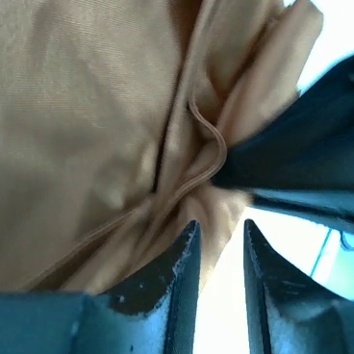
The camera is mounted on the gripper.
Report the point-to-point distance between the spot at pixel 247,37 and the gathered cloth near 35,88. Roughly 0.110 m
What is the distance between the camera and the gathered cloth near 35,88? Roughly 0.112 m
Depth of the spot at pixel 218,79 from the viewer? Roughly 0.177 m
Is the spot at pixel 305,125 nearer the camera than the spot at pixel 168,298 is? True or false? False
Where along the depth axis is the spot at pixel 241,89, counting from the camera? Roughly 0.178 m
